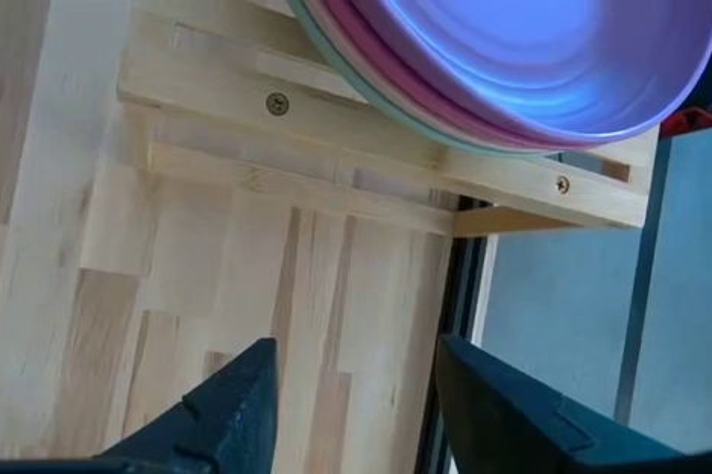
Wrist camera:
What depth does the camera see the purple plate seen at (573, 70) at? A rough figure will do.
Roughly 179 mm.

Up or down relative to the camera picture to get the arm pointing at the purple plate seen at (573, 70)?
Up.

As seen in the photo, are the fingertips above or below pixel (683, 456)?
Above.

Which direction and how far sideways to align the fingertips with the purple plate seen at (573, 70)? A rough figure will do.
Right 84 mm.

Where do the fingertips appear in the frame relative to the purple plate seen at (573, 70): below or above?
Below.

